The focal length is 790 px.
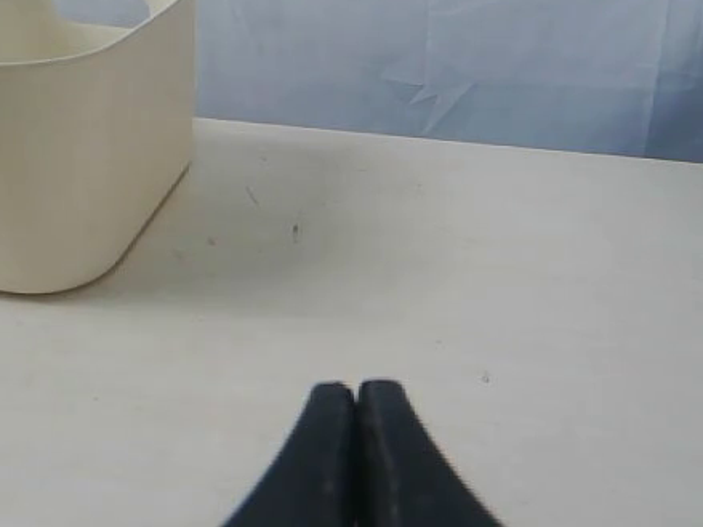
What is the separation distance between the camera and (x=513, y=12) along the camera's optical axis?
2.409 ft

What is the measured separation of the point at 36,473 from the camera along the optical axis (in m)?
0.351

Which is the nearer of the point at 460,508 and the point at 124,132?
the point at 460,508

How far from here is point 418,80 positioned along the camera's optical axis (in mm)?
785

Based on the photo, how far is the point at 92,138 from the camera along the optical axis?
425mm

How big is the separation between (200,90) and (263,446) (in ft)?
1.775

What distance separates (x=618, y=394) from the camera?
41.8 centimetres

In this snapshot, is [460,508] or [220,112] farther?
[220,112]

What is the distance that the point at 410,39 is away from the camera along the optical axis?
0.763 metres

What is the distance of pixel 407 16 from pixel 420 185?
0.724ft

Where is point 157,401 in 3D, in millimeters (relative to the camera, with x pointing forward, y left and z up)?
(394, 95, -68)

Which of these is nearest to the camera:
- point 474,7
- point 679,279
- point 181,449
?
point 181,449

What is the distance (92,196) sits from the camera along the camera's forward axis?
1.455 feet

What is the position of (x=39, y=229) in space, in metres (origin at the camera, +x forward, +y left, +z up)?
(0.440, 0.173, 0.019)

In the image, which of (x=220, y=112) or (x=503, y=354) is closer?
(x=503, y=354)

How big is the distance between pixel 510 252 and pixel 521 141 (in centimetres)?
30.4

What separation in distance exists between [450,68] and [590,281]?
1.108ft

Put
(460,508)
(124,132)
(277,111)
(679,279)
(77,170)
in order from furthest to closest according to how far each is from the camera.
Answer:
(277,111), (679,279), (124,132), (77,170), (460,508)

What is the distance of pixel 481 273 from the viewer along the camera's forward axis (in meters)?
0.513

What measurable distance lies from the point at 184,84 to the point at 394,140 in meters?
0.213

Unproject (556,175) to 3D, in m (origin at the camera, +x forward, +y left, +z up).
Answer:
(0.648, -0.169, 0.073)

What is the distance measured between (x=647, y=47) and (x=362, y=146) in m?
0.297

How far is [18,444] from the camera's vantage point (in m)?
0.364
